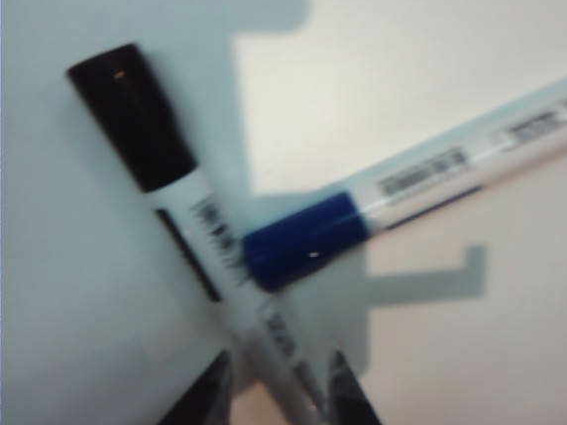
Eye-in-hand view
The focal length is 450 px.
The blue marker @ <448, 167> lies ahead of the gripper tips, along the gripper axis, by 0.040 m.
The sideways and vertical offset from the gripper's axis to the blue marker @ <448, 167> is 0.041 m to the right and 0.028 m up.
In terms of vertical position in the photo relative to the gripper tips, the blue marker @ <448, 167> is further up.
